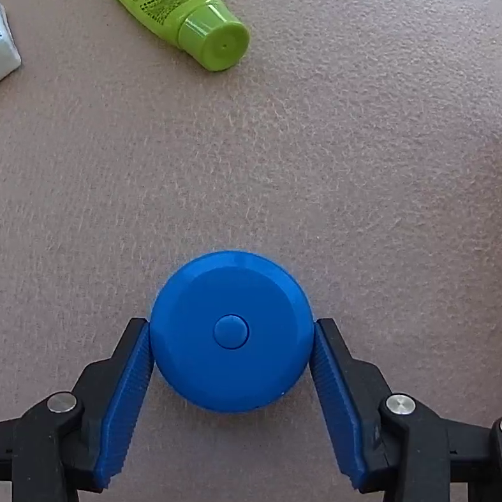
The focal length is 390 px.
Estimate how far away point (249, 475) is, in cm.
12.0
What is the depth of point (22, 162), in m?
0.17
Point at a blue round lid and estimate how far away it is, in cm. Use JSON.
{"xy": [229, 323], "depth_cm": 10.6}
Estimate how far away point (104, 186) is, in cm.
15.9
